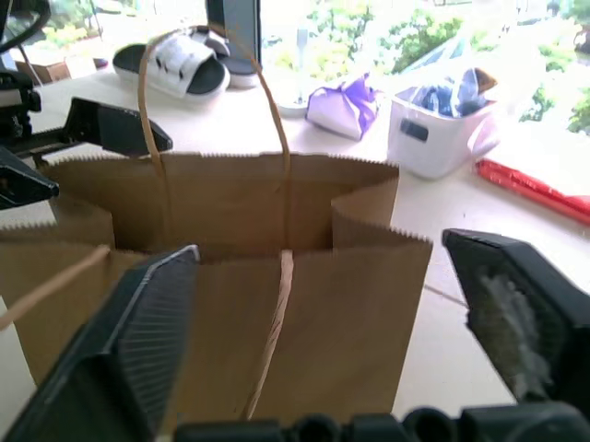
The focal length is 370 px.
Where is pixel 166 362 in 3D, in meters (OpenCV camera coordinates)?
(-0.026, 0.030, 0.076)

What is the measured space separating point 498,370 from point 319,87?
517 millimetres

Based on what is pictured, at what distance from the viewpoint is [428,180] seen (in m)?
0.455

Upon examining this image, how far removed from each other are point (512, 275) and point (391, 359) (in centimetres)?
13.3

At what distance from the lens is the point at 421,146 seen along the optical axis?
43.3 centimetres

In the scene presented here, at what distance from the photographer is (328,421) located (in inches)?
2.40

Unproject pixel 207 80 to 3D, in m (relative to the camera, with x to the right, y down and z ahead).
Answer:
(-0.136, -0.230, 0.593)

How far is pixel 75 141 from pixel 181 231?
3.75 inches

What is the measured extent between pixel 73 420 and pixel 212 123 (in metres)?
0.523

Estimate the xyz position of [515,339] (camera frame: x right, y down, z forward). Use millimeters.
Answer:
(44, 23, 70)

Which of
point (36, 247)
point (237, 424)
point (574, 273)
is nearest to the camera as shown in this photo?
point (237, 424)

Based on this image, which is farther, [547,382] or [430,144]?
[430,144]

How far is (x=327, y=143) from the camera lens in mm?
522

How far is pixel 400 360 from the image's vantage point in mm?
191

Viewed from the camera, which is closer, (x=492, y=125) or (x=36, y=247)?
(x=36, y=247)

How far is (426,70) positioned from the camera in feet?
1.493

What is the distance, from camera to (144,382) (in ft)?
0.218

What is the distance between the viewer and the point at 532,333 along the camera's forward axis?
66 mm

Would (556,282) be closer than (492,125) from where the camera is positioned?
Yes

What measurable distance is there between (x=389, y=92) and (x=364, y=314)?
35.3 cm

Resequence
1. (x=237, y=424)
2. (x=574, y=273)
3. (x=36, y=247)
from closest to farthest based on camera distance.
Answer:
(x=237, y=424) → (x=36, y=247) → (x=574, y=273)

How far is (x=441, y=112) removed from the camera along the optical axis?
434 millimetres
